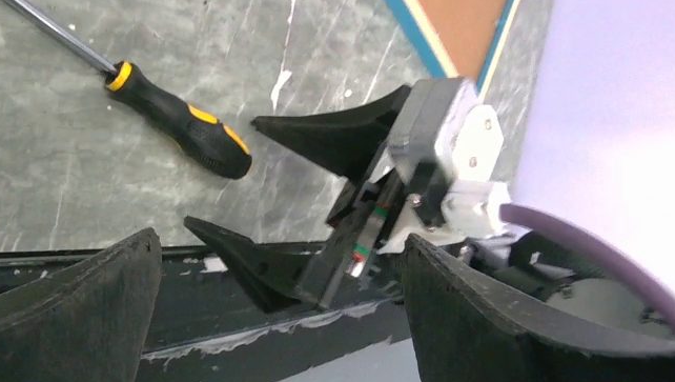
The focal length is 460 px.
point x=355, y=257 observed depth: 8 in
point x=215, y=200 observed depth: 12 in
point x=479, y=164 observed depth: 8 in
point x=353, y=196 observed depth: 11 in
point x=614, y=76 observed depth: 31 in
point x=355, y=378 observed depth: 20 in
